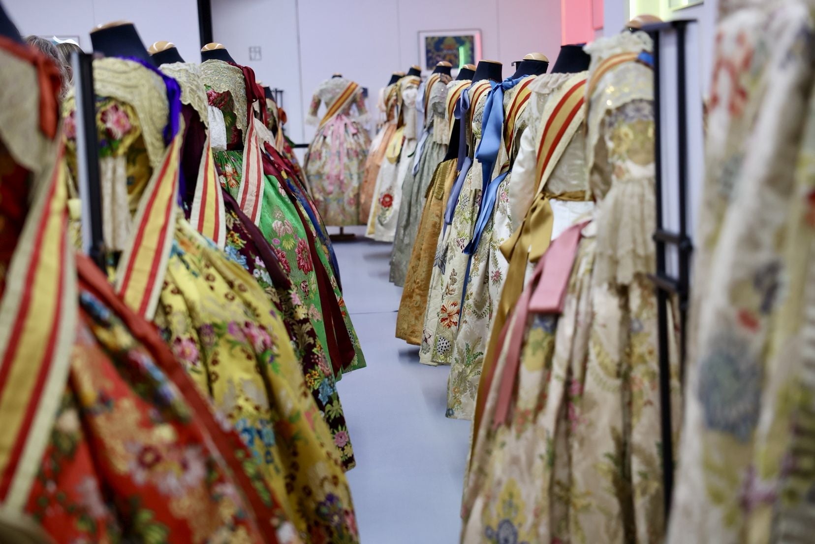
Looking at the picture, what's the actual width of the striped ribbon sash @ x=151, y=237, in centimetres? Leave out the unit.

11.1

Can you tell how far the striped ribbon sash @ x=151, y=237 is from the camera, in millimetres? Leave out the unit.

3455

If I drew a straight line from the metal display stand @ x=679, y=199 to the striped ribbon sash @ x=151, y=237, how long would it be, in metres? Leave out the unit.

1.400

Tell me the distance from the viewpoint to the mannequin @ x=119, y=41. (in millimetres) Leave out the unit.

3927

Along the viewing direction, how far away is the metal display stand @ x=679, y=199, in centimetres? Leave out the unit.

302.2

